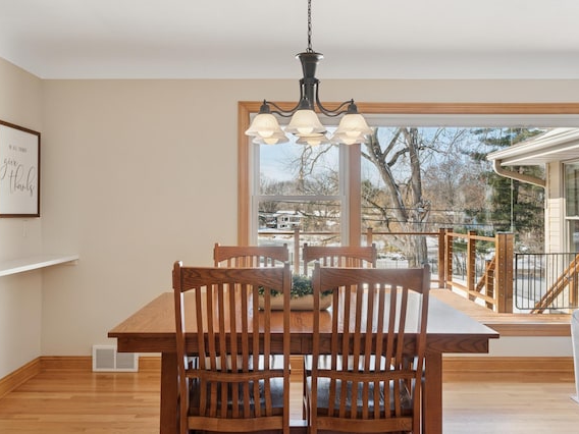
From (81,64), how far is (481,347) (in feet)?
11.2

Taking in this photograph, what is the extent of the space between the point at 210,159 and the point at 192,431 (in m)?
2.31

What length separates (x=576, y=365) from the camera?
286 centimetres

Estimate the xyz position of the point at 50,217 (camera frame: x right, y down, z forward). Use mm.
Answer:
(-1824, 4, 3826)

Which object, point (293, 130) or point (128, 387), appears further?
point (128, 387)

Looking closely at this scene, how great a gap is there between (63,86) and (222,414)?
9.92ft

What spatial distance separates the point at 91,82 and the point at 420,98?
2.52 meters

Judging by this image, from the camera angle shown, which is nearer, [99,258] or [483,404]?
[483,404]

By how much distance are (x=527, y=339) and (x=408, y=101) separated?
2.05 m

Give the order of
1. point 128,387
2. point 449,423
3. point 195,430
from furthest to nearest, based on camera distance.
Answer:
1. point 128,387
2. point 449,423
3. point 195,430

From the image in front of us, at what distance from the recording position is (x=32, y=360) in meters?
3.72

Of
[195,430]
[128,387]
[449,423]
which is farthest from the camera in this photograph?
[128,387]

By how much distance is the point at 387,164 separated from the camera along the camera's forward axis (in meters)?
3.95

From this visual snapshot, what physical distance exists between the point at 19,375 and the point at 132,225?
1.29 m

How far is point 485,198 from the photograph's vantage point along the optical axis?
12.9ft

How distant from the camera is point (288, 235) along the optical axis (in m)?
3.96

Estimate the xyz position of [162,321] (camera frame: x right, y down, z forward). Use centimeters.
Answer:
(-52, 43, 206)

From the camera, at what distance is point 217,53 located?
3677mm

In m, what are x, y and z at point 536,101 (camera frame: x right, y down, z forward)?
(1.89, -0.89, 3.83)

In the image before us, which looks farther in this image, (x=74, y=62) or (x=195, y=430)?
(x=74, y=62)

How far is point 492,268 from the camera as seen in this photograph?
396 centimetres

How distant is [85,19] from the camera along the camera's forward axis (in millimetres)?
3102

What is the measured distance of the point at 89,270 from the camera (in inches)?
151
